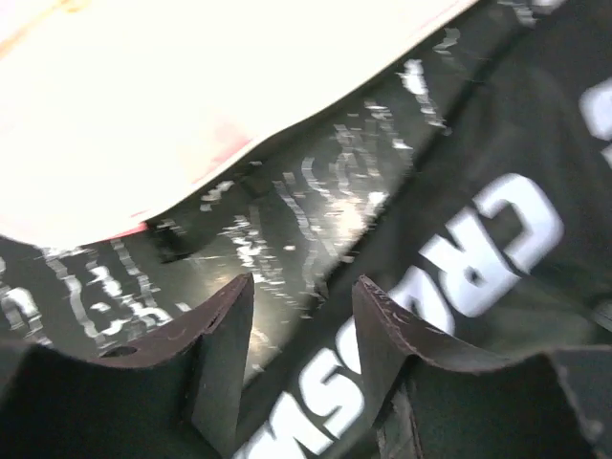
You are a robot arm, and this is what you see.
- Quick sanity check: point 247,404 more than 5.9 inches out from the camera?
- yep
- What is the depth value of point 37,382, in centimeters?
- Estimated at 3.5 centimeters.
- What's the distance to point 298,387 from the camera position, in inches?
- It's 10.5 inches away.
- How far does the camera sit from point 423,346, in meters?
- Maybe 0.077 meters.
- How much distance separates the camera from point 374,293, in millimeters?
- Depth: 117 millimeters.
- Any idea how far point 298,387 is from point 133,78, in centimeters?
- Around 25.2 centimeters.
